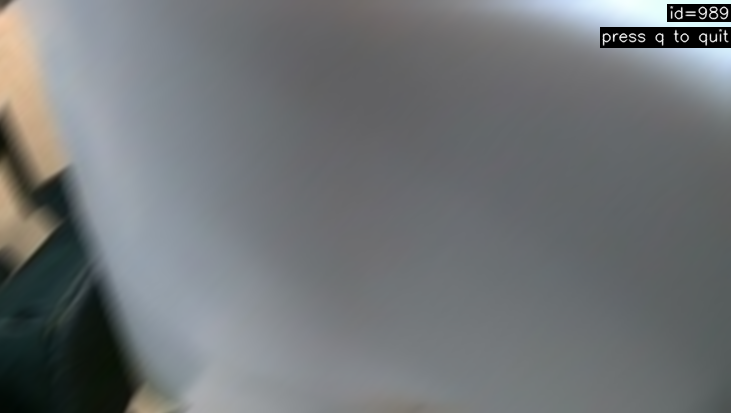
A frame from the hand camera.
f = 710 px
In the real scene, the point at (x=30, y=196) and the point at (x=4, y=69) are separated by 5.5 inches, point to point.
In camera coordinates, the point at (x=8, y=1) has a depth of 12.3 inches.
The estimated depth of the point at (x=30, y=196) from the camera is 14.5 inches.
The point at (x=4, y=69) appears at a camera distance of 17.9 inches.
